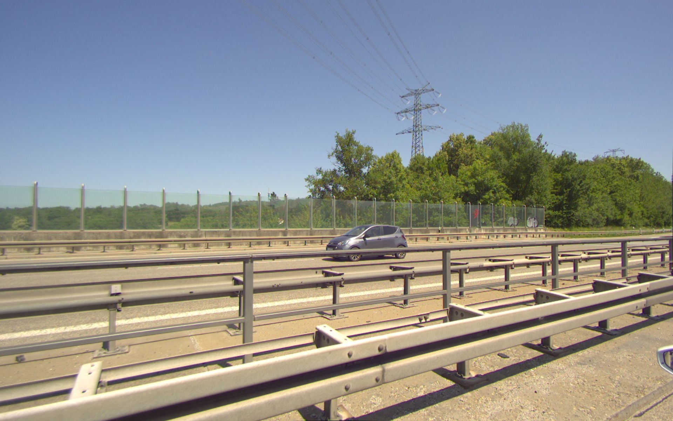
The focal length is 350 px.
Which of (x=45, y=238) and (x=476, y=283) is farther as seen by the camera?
(x=45, y=238)

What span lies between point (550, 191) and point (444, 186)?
22.1 metres

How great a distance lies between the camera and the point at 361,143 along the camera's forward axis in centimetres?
5823

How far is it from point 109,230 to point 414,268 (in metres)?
19.9

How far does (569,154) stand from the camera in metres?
51.4

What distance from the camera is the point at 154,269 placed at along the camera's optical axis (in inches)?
443

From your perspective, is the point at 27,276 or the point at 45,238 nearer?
the point at 27,276

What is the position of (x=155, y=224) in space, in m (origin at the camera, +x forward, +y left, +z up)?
(20.85, 11.07, -0.67)

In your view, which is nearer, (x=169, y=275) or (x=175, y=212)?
(x=169, y=275)

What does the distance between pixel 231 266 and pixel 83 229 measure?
42.1 feet

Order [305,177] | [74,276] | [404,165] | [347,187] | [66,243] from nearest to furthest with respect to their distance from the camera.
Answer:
[74,276] < [66,243] < [347,187] < [305,177] < [404,165]

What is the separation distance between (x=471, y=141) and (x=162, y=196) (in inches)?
1964

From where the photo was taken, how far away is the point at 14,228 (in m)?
17.6

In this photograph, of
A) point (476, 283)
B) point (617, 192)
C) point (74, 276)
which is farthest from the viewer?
point (617, 192)

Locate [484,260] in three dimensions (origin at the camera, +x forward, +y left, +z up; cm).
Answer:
(713, -300, -94)

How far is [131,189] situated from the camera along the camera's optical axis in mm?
20263

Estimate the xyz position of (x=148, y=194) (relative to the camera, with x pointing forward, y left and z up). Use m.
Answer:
(20.73, 11.45, 1.08)

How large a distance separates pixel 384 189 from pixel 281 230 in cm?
1949

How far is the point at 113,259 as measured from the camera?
14.6 metres

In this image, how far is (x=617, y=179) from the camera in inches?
2564

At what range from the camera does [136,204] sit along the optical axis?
20.4 meters

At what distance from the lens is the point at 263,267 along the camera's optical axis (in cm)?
1149

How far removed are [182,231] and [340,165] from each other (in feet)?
117
